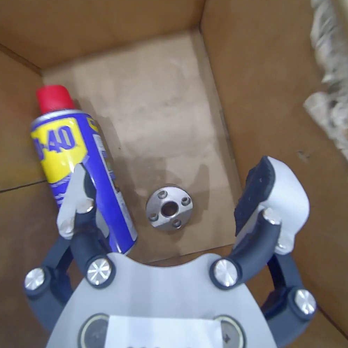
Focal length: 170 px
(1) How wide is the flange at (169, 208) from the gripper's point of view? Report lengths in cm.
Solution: 6.0
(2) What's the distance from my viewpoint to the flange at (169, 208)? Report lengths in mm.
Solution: 213
